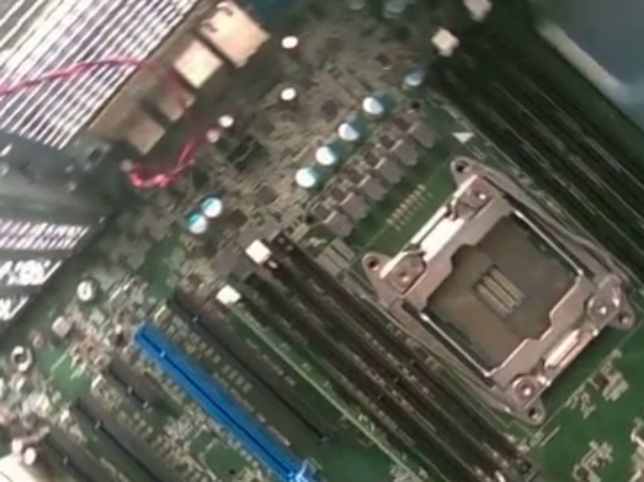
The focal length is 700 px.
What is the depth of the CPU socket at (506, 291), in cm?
29.4
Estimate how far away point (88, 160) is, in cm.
28.0
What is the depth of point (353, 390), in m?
0.301
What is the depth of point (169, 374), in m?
0.295
